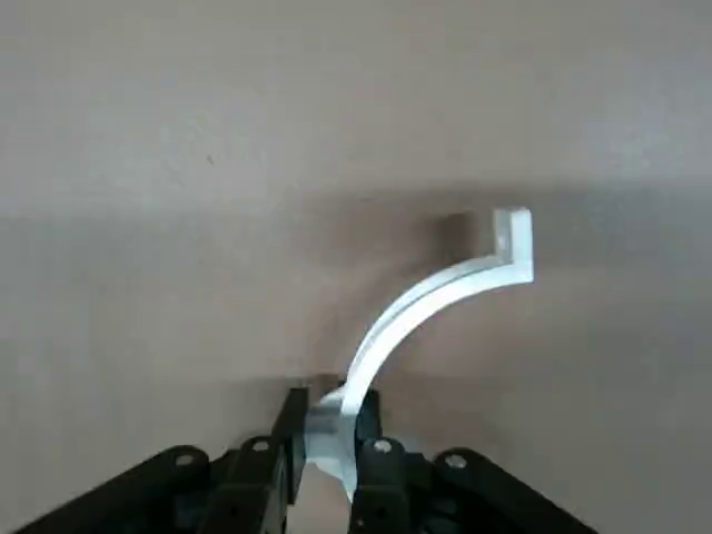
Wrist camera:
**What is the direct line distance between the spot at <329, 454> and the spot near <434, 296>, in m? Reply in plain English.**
The 3D distance between the spot at <329, 454> and the spot near <434, 296> comes to 0.061 m.

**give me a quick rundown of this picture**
Two black gripper fingers hold a white, arc-shaped part with a bent tab at its far end, in front of a plain beige-grey surface.

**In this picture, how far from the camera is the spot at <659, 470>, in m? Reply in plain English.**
Relative to the camera, the spot at <659, 470> sits at a depth of 0.174 m.

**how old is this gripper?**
Can't tell from the photo.

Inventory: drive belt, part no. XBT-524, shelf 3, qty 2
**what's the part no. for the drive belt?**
XBT-524

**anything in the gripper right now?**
Yes, it's holding a white curved part by one end.

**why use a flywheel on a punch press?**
It stores energy between strokes and releases it during the punch, so a smaller motor can do the job.

